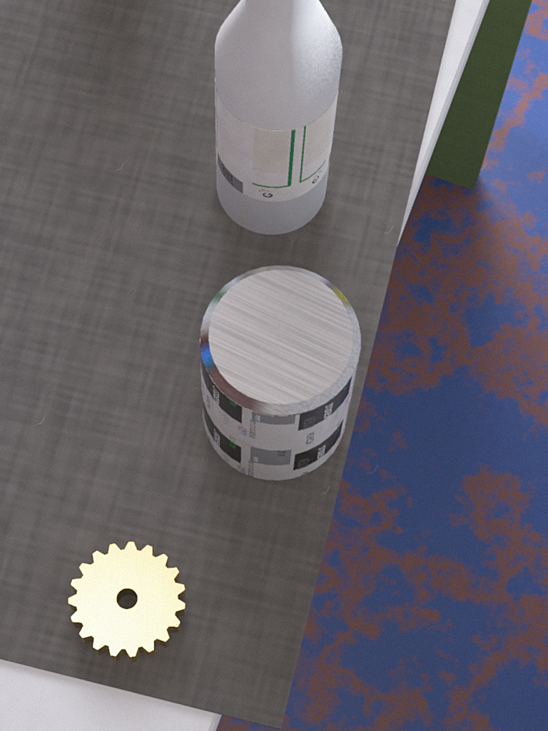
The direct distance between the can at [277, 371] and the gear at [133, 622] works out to 15.0 cm.
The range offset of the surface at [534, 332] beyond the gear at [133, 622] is 96.0 cm.
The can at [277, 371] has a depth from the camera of 75.6 cm.
